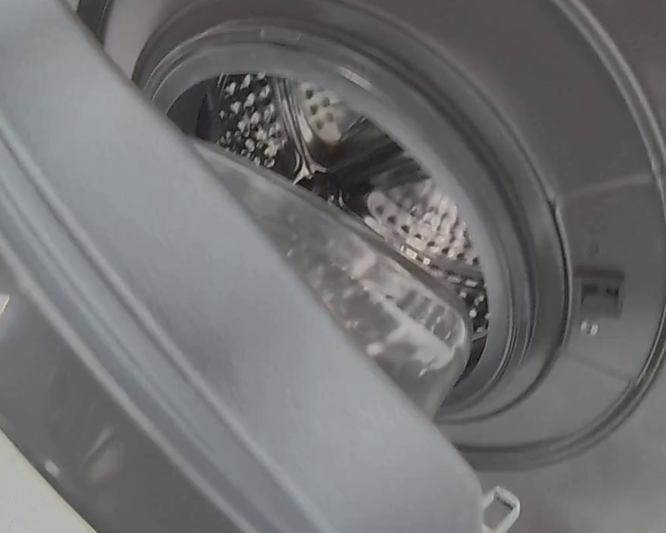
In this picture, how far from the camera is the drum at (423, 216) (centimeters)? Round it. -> Approximately 56 centimeters.
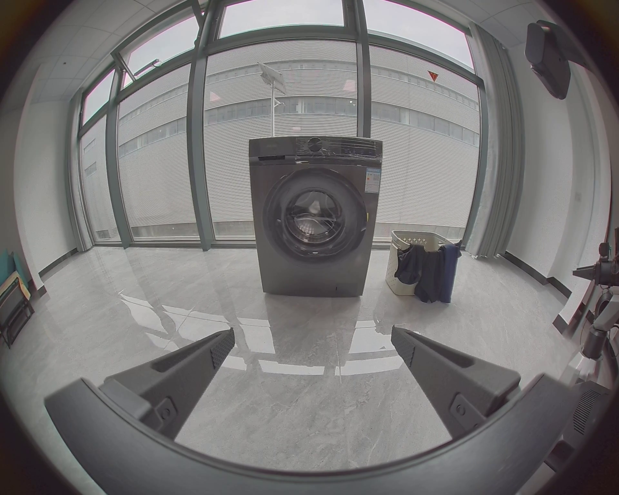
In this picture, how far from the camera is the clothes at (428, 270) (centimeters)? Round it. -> Approximately 80 centimeters.
